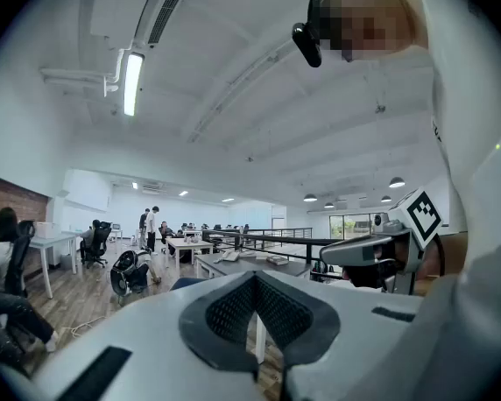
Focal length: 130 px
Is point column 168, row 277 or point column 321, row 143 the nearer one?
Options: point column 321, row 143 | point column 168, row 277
point column 168, row 277

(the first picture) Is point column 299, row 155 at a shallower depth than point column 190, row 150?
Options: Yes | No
No

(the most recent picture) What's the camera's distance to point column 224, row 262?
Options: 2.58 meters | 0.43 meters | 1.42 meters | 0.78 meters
1.42 meters

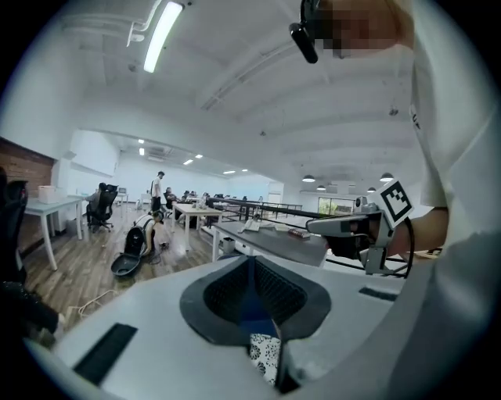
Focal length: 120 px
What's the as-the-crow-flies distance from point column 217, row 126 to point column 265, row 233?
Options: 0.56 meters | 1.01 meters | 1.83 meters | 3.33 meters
3.33 meters

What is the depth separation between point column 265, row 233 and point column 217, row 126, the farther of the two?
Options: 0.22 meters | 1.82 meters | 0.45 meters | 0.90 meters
1.82 meters

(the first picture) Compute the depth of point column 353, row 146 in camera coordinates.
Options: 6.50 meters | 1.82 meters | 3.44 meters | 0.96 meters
3.44 meters

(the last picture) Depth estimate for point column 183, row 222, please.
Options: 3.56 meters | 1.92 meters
3.56 meters

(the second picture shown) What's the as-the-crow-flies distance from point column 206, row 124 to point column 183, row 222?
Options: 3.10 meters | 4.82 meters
3.10 meters

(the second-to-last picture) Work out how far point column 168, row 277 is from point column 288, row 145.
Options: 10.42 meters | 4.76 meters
4.76 meters

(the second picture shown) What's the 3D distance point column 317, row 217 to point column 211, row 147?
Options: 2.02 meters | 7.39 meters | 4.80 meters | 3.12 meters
3.12 meters

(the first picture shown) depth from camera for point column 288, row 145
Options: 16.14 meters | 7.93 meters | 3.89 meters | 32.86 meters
3.89 meters

